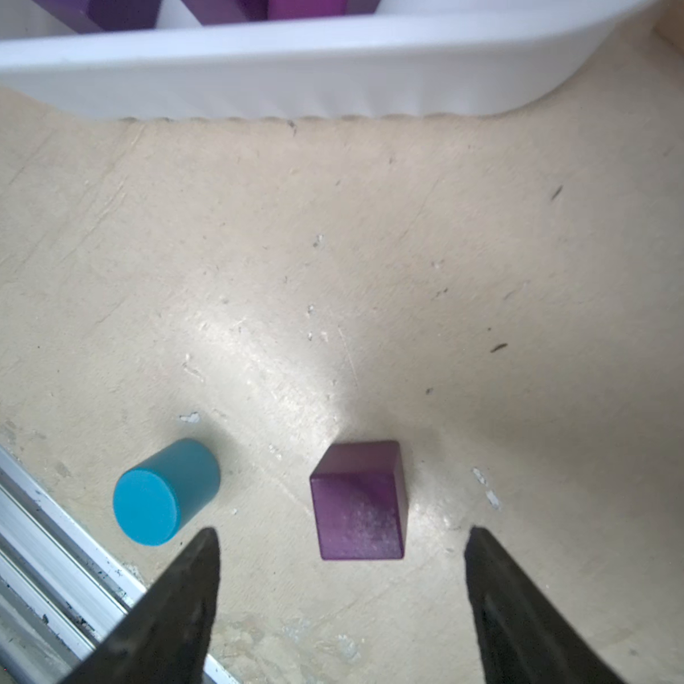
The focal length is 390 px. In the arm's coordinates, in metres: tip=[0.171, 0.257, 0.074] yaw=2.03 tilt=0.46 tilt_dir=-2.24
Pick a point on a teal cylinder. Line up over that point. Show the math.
Teal cylinder: at (162, 490)
Spot straight below the gripper: (368, 494)
Error right in the image ≈ -0.079 m
Error up in the image ≈ -0.006 m
Image right, in the arm's axes = (cos(yaw), sin(yaw)) = (cos(2.03), sin(2.03)) = (-0.443, 0.896)
Image up, in the arm's axes = (-sin(yaw), cos(yaw)) = (-0.896, -0.443)
Move = error right * image right + error up * image up = -0.079 * (-0.443, 0.896) + (-0.006) * (-0.896, -0.443) = (0.040, -0.068) m
New position = tip + move = (0.171, 0.257) + (0.040, -0.068) = (0.211, 0.189) m
Length of the move = sqrt(0.040^2 + (-0.068)^2) = 0.079 m
Lined up already (within 0.02 m)? 0.079 >= 0.02, so no
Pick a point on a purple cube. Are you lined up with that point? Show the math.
Purple cube: at (359, 490)
Spot straight below the gripper: (368, 494)
Error right in the image ≈ -0.003 m
Error up in the image ≈ 0.001 m
Image right, in the arm's axes = (cos(yaw), sin(yaw)) = (cos(2.03), sin(2.03)) = (-0.443, 0.896)
Image up, in the arm's axes = (-sin(yaw), cos(yaw)) = (-0.896, -0.443)
Move = error right * image right + error up * image up = -0.003 * (-0.443, 0.896) + 0.001 * (-0.896, -0.443) = (0.000, -0.003) m
New position = tip + move = (0.171, 0.257) + (0.000, -0.003) = (0.171, 0.254) m
Length of the move = sqrt(0.000^2 + (-0.003)^2) = 0.003 m
Lined up (within 0.02 m)? 0.003 < 0.02, so yes
